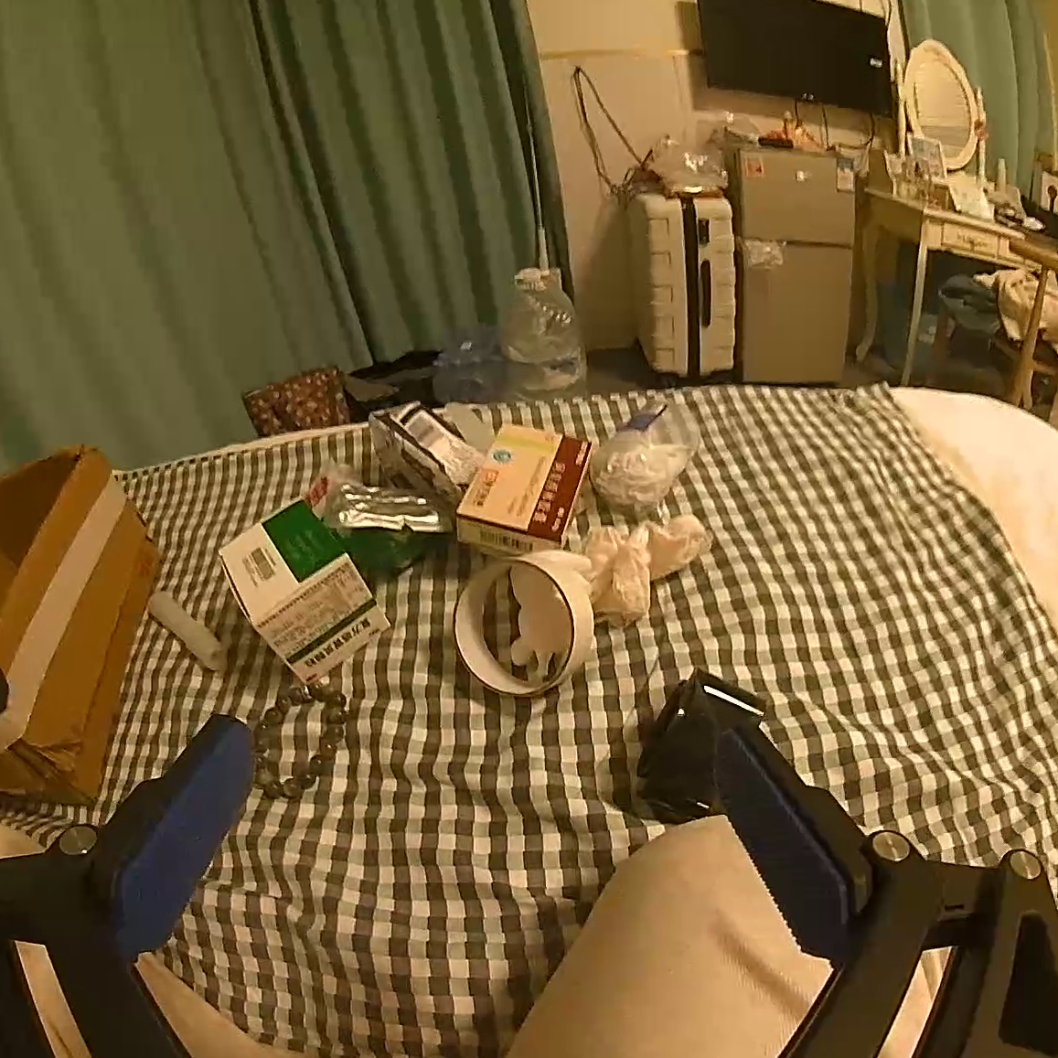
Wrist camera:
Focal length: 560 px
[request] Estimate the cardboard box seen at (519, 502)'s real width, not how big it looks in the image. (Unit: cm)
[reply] Roughly 6.8 cm
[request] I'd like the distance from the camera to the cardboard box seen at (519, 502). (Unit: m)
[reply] Roughly 0.352 m
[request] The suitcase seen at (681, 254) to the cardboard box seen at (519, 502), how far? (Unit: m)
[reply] Roughly 1.313 m
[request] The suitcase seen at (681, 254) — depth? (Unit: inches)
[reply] Roughly 50.4 in
